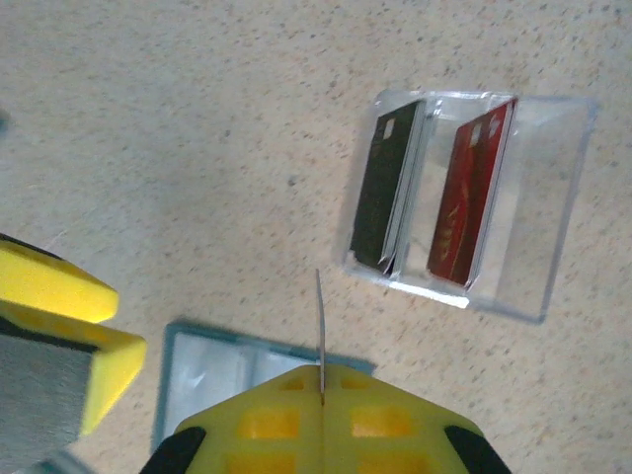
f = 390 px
How far away does point x=194, y=114 sit from the point where this was shot?
Looking through the camera, point x=194, y=114 is about 12 inches away.
Tell me if point x=381, y=253 is farther away than point x=503, y=136. (Y/N)
Y.
what is distance of point x=10, y=145 to the camera
The distance between the lens and point x=10, y=145 is 14 inches.
what is distance of point x=355, y=429 to the camera
From the lens, point x=355, y=429 is about 3 inches away.
How far away from the viewer does point x=18, y=343 sit?
The distance between the camera and point x=18, y=343 comes out to 5 inches.
I need to know if point x=96, y=320 is closer than 10 inches to the camera. (Y/N)
Y.
For the log: distance between point x=18, y=343 and point x=503, y=136?
Point x=503, y=136 lies at a distance from point x=18, y=343 of about 8 inches.
